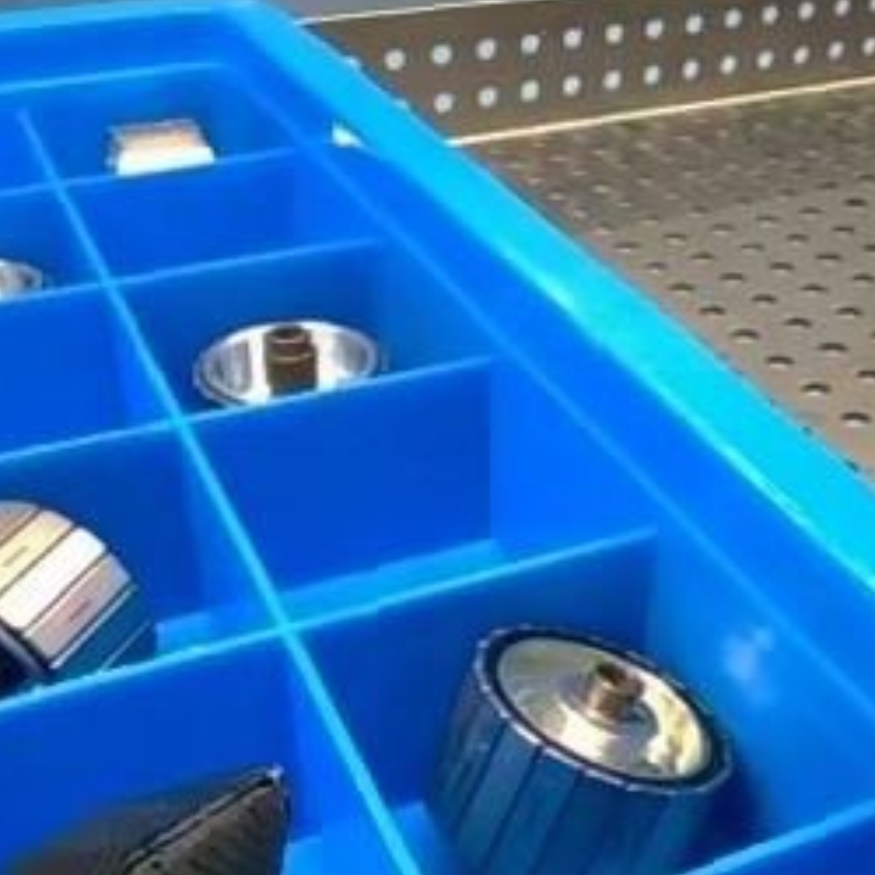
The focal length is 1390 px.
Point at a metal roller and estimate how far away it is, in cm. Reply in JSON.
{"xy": [582, 771], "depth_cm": 17.5}
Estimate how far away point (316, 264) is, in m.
0.262
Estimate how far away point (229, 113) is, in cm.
32.6
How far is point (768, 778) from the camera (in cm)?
18.6
